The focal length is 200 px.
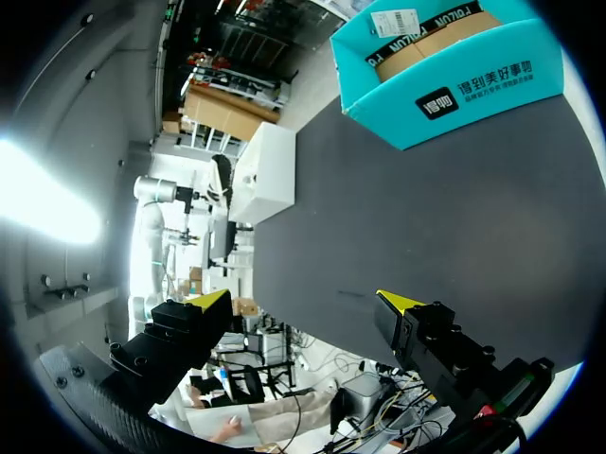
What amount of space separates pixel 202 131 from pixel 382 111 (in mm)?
5187

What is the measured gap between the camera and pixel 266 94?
300.7 cm

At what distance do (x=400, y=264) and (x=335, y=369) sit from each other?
1.526 metres

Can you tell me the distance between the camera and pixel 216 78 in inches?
95.28

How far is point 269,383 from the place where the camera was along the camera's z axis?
73.57 inches

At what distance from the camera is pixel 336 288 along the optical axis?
44.9 cm

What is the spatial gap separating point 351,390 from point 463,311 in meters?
0.981

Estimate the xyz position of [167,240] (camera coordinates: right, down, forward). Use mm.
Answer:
(-1209, 163, 1480)

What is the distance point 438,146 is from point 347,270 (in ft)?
1.033

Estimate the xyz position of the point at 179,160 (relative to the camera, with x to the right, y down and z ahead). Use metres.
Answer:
(-3.138, -1.572, 4.206)

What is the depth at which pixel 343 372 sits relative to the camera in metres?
1.250

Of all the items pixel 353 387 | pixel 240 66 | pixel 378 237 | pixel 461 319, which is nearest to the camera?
pixel 461 319

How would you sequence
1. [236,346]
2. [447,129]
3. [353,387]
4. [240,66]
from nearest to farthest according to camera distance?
[447,129], [353,387], [236,346], [240,66]

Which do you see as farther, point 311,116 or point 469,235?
point 311,116

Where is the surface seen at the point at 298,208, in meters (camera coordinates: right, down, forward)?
(-0.015, -0.045, 0.646)

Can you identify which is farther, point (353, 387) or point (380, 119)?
point (353, 387)

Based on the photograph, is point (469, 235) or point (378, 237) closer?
point (469, 235)

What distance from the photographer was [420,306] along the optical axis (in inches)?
2.90

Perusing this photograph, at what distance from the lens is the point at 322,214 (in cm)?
53.5

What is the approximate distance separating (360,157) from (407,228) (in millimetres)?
207

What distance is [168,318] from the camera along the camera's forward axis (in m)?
0.060

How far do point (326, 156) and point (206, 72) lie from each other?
3264 millimetres

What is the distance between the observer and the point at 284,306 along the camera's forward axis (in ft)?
2.106
